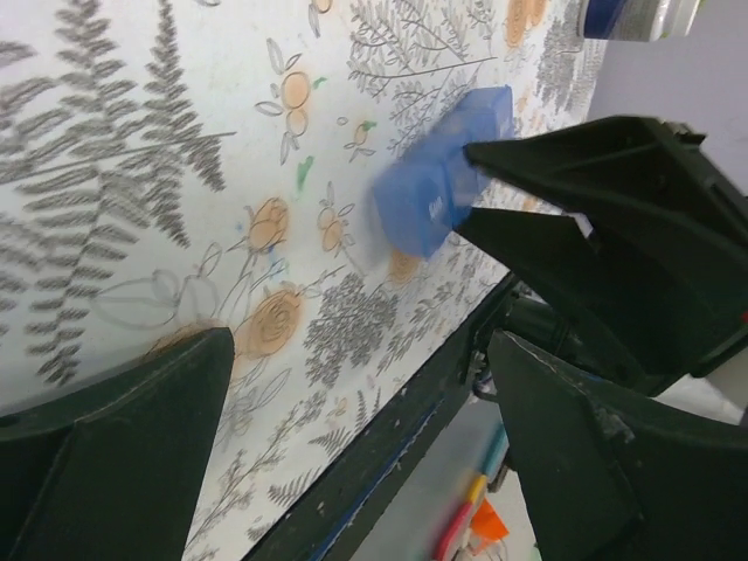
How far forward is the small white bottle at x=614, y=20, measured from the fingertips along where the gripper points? About 0.350m.
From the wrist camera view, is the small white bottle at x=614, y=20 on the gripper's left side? nope
